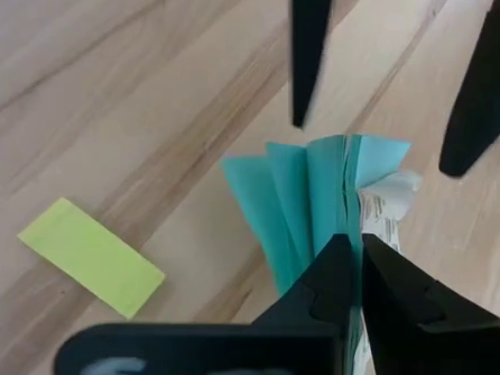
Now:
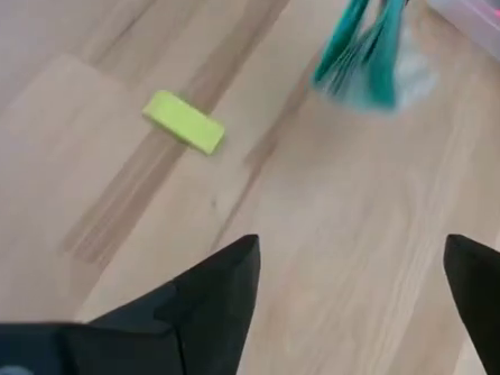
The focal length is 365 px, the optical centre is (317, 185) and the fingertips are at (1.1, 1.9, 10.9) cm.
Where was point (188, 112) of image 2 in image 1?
[105, 243]
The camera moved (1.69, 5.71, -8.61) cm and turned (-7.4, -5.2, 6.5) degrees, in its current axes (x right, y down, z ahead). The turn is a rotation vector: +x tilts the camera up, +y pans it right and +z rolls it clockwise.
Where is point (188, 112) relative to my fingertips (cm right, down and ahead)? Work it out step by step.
In image 1: (105, 243)
Lens distortion: small
Without the rotation = (105, 243) rotated by (7.4, 5.2, -6.5) degrees = (155, 214)
Parallax in y = 214 - 112 = 102 px
Pixels from centre = 214 - 185 = 29 px
Depth = (focal length * move down - pixels from centre * move ahead) / parallax = (365 * 5.71 - 29 * (-8.61)) / 102 = (2084.15 - (-249.69)) / 102 = 2333.84 / 102 = 22.9 cm
Right of the camera = (x - centre x) * depth / focal length = (188 - 317) * 22.9 / 365 = -8.1 cm
Down from the camera = (y - centre y) * depth / focal length = (112 - 185) * 22.9 / 365 = -4.6 cm
From the fingertips = (right, down, depth) - fingertips = (-8.1, -4.6, 22.9) - (1.1, 1.9, 10.9) = (-9.2, -6.5, 12.0) cm
Would closing now pinch that exact spot? no
